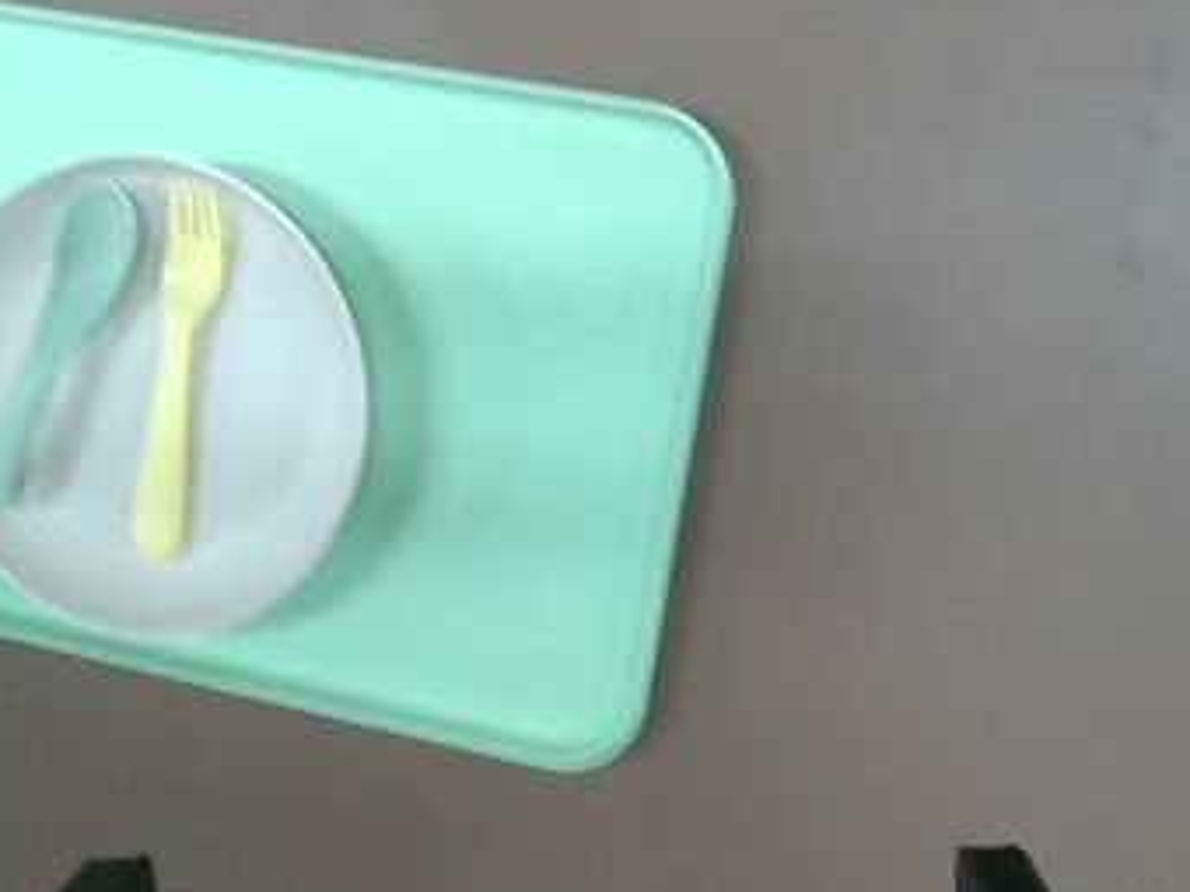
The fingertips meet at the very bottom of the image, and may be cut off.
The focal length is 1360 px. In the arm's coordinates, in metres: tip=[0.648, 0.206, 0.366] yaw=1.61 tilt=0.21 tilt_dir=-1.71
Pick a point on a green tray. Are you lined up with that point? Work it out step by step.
Green tray: pixel (519, 236)
Going straight down, the gripper lands at: (806, 455)
Offset right in the image ~ -0.113 m
Offset up in the image ~ 0.086 m
Image right, in the arm's axes = (cos(yaw), sin(yaw)) = (cos(1.61), sin(1.61)) = (-0.039, 0.999)
Image up, in the arm's axes = (-sin(yaw), cos(yaw)) = (-0.999, -0.039)
Move = offset right * image right + offset up * image up = -0.113 * (-0.039, 0.999) + 0.086 * (-0.999, -0.039) = (-0.082, -0.116) m
Goal = tip + move = (0.648, 0.206) + (-0.082, -0.116) = (0.566, 0.090) m
Distance to move = sqrt((-0.082)**2 + (-0.116)**2) = 0.142 m
Lined up (within 0.02 m)? 0.142 >= 0.02, so no
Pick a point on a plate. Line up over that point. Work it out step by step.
Plate: pixel (278, 425)
Going straight down, the gripper lands at: (806, 455)
Offset right in the image ~ -0.218 m
Offset up in the image ~ 0.011 m
Image right, in the arm's axes = (cos(yaw), sin(yaw)) = (cos(1.61), sin(1.61)) = (-0.039, 0.999)
Image up, in the arm's axes = (-sin(yaw), cos(yaw)) = (-0.999, -0.039)
Move = offset right * image right + offset up * image up = -0.218 * (-0.039, 0.999) + 0.011 * (-0.999, -0.039) = (-0.002, -0.218) m
Goal = tip + move = (0.648, 0.206) + (-0.002, -0.218) = (0.646, -0.012) m
Distance to move = sqrt((-0.002)**2 + (-0.218)**2) = 0.218 m
Lined up to begin with (within 0.02 m)? 0.218 >= 0.02, so no
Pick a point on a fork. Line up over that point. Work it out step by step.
Fork: pixel (194, 278)
Going straight down, the gripper lands at: (806, 455)
Offset right in the image ~ -0.250 m
Offset up in the image ~ 0.072 m
Image right, in the arm's axes = (cos(yaw), sin(yaw)) = (cos(1.61), sin(1.61)) = (-0.039, 0.999)
Image up, in the arm's axes = (-sin(yaw), cos(yaw)) = (-0.999, -0.039)
Move = offset right * image right + offset up * image up = -0.250 * (-0.039, 0.999) + 0.072 * (-0.999, -0.039) = (-0.062, -0.253) m
Goal = tip + move = (0.648, 0.206) + (-0.062, -0.253) = (0.586, -0.047) m
Distance to move = sqrt((-0.062)**2 + (-0.253)**2) = 0.260 m
Lined up to begin with (within 0.02 m)? 0.260 >= 0.02, so no
